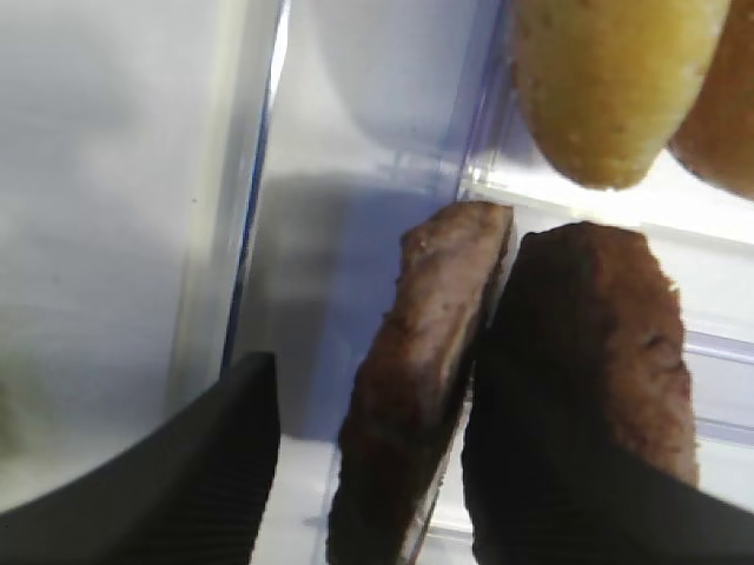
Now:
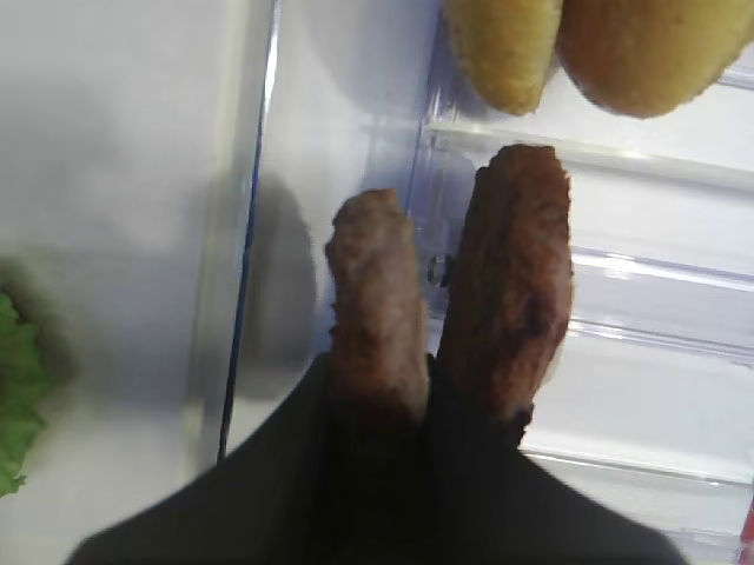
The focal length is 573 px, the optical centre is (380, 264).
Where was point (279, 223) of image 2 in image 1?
[275, 276]
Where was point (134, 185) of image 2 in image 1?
[98, 226]
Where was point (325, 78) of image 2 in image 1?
[338, 105]
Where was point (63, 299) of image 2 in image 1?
[8, 358]
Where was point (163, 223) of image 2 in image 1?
[132, 272]
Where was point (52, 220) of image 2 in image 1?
out of view
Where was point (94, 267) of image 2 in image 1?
[47, 322]
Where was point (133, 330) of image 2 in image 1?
[94, 396]
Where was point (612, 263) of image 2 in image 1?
hidden
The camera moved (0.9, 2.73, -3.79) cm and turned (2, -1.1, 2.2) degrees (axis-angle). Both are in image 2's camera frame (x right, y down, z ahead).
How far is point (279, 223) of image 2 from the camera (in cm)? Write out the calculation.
Same point in image 1: (275, 276)
Lens distortion: small
Without the rotation = (275, 276) rotated by (-2, 1.1, -2.2) degrees = (287, 300)
Parallax in y = 300 - 223 = 77 px
Pixels from centre = 300 - 264 = 36 px
Depth = (focal length * move down - pixels from centre * move ahead) / parallax = (573 * 2.73 - 36 * (-3.79)) / 77 = (1564.29 - (-136.44)) / 77 = 1700.73 / 77 = 22.1 cm
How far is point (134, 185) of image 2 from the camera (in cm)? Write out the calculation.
Same point in image 1: (98, 226)
Lens distortion: small
Without the rotation = (98, 226) rotated by (-2, 1.1, -2.2) degrees = (111, 257)
Parallax in y = 257 - 185 = 72 px
Pixels from centre = 257 - 264 = -7 px
Depth = (focal length * move down - pixels from centre * move ahead) / parallax = (573 * 2.73 - (-7) * (-3.79)) / 72 = (1564.29 - 26.53) / 72 = 1537.76 / 72 = 21.4 cm
